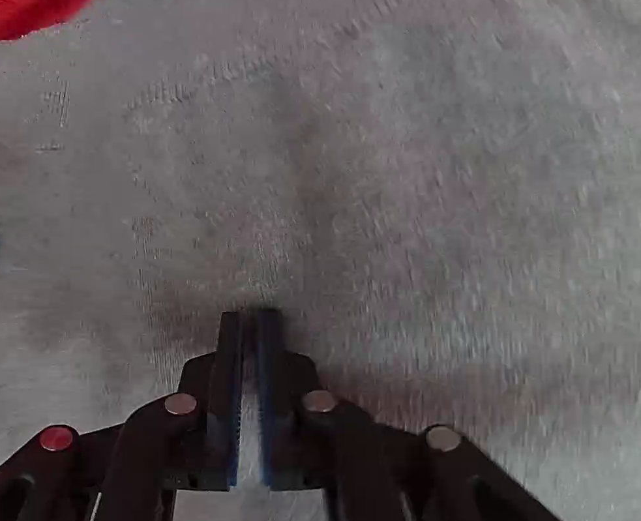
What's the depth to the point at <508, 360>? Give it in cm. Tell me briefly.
Seen from the camera, the point at <508, 360> lies at a depth of 10.7 centimetres.
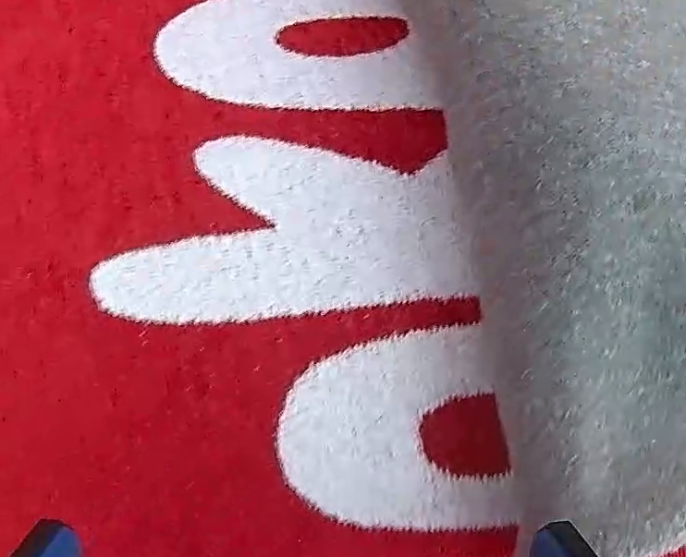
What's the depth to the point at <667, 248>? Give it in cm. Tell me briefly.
Seen from the camera, the point at <667, 248> lies at a depth of 13.1 centimetres.
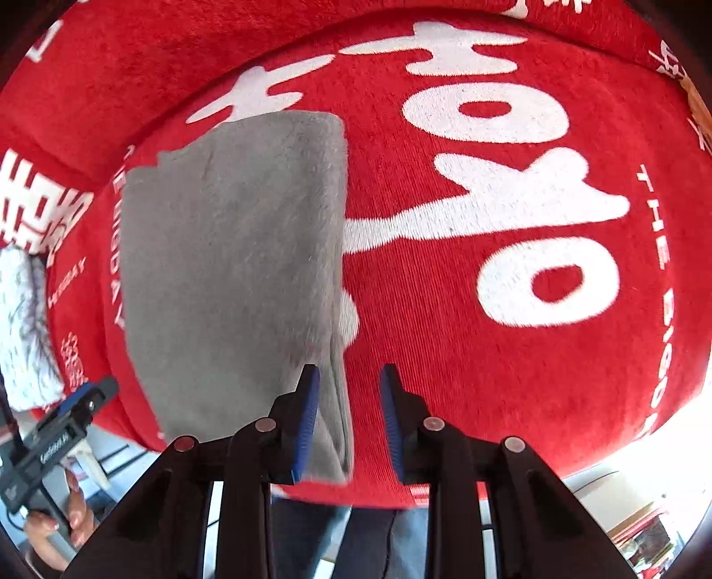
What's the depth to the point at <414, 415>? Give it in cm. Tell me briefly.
Seen from the camera, the point at <414, 415> lies at a depth of 8.3 centimetres.
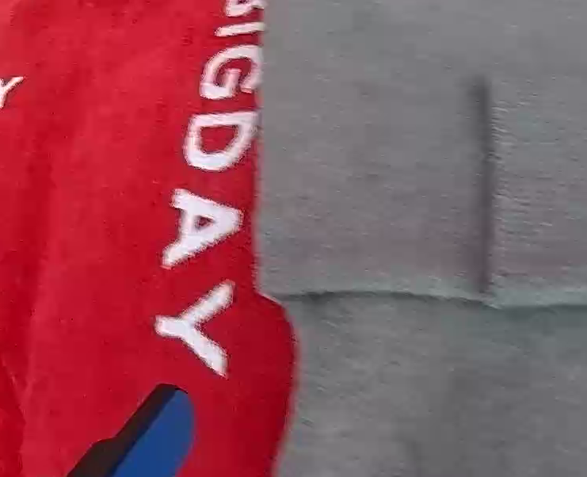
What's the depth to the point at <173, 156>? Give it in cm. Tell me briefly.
Seen from the camera, the point at <173, 156> lies at a depth of 21.9 centimetres.
